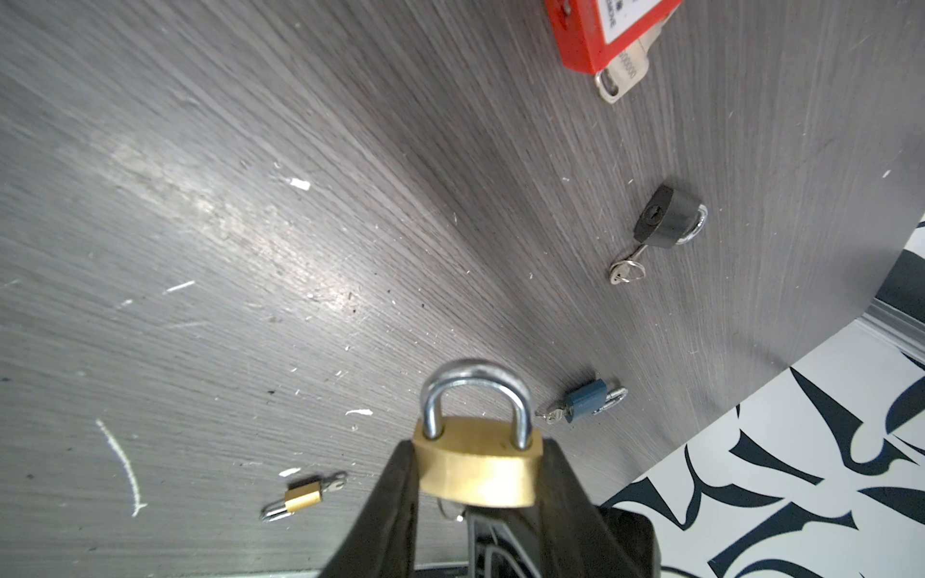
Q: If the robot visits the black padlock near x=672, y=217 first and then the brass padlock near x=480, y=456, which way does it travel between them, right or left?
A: Left.
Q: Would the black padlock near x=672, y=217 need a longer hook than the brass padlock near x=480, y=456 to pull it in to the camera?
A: Yes.
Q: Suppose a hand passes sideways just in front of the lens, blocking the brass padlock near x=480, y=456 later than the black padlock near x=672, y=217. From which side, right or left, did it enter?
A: Right.
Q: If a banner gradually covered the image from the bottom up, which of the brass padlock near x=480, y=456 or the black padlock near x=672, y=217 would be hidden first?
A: The brass padlock.
